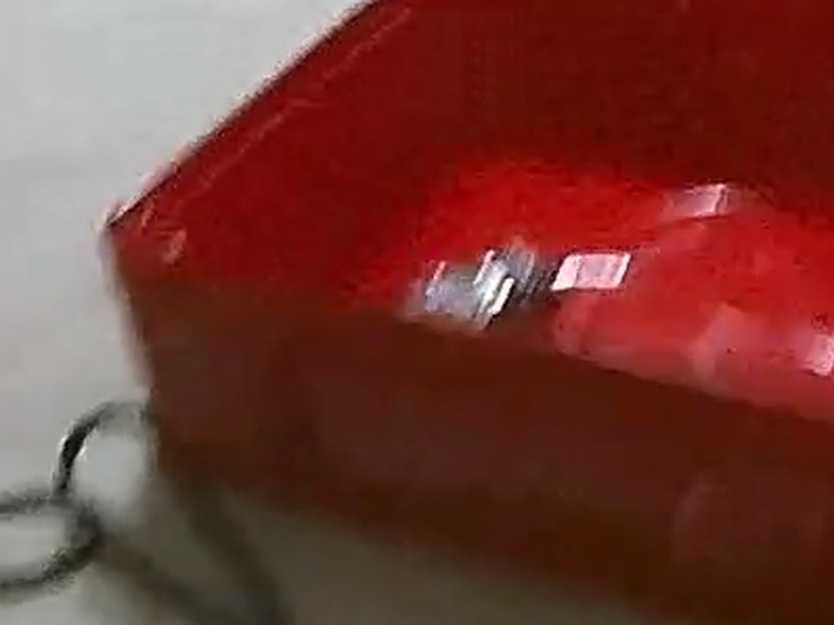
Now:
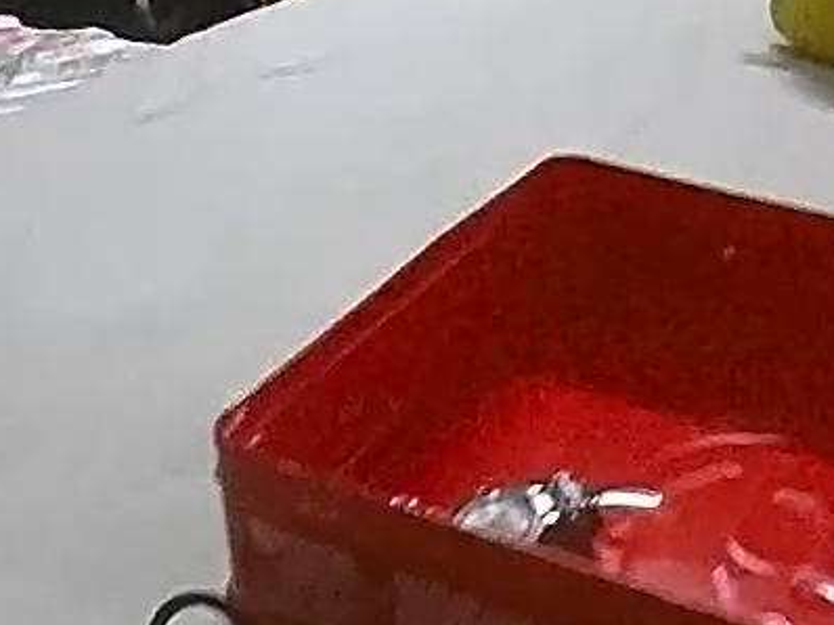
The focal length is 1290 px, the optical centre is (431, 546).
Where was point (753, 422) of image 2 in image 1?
[723, 184]
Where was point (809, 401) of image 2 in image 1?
[785, 158]
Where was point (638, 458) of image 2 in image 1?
[596, 231]
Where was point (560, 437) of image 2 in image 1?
[508, 215]
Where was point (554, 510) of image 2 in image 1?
[503, 293]
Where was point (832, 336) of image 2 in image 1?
[803, 87]
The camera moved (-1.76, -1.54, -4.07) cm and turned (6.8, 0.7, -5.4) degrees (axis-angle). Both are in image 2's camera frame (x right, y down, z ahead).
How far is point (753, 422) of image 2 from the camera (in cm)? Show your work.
In image 1: (723, 184)
Lens distortion: too large to triangulate
Depth by eye ≈ 45.3 cm
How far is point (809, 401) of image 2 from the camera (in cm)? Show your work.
In image 1: (785, 158)
Lens distortion: too large to triangulate
Depth by eye ≈ 46.1 cm
